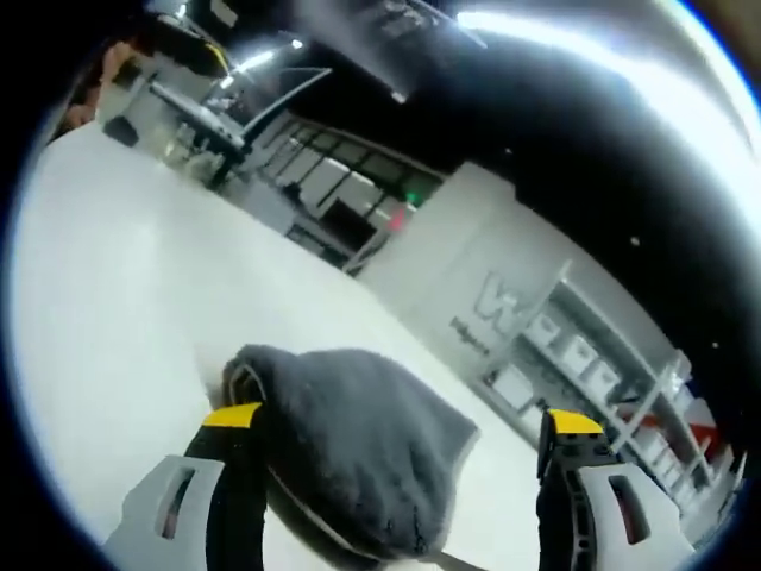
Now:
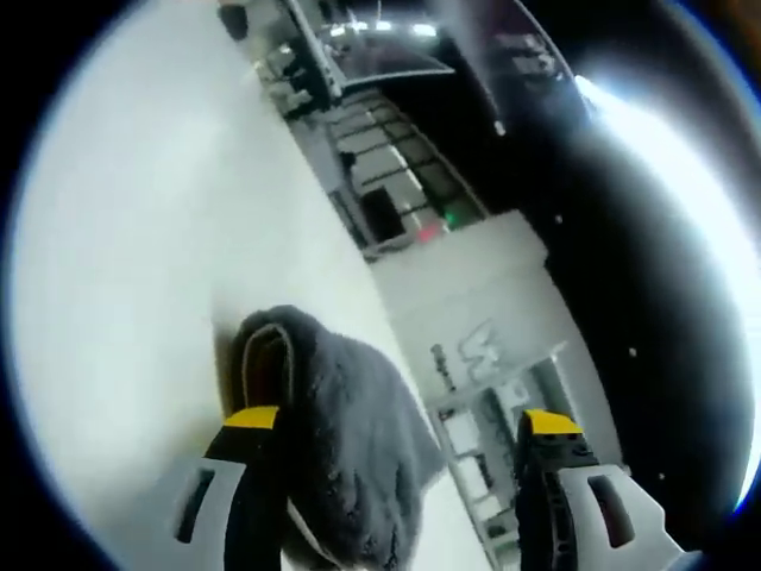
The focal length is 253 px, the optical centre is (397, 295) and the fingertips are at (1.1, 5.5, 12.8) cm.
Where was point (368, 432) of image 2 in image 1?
[364, 426]
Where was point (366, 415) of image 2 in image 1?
[358, 412]
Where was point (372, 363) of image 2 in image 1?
[354, 365]
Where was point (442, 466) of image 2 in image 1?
[474, 432]
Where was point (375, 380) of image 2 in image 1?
[361, 379]
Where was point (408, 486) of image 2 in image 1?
[427, 464]
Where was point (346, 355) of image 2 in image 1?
[317, 367]
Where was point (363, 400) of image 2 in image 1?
[349, 400]
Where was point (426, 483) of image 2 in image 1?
[458, 453]
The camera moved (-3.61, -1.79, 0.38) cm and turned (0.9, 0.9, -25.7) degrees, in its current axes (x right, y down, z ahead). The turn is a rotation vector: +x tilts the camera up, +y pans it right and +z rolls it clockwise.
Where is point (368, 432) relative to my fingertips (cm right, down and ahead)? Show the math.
Match in image 1: (364, 426)
Lens distortion: too large to triangulate
Depth ≈ 13.5 cm
Right of the camera ≈ -1.8 cm
Down from the camera ≈ 8.2 cm
From the fingertips = (right, down, depth) - fingertips = (-1.8, 8.2, 13.5) - (1.1, 5.5, 12.8) = (-2.9, 2.7, 0.7) cm
Between the fingers? no
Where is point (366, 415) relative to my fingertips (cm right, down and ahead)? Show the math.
Match in image 1: (358, 412)
Lens distortion: small
With the camera's turn undone = (358, 412) rotated by (-0.9, -0.9, 25.7) degrees = (305, 387)
Shift in x = 305 - 366 = -61 px
Pixels from centre = 305 - 397 = -92 px
Depth = (focal length * move right - pixels from centre * move ahead) / shift = (253 * (-3.61) - (-92) * 0.38) / (-61) = (-913.33 - (-34.96)) / (-61) = -878.37 / (-61) = 14.4 cm
Right of the camera ≈ -1.9 cm
Down from the camera ≈ 7.4 cm
From the fingertips = (right, down, depth) - fingertips = (-1.9, 7.4, 14.4) - (1.1, 5.5, 12.8) = (-3.0, 1.9, 1.6) cm
Between the fingers? no
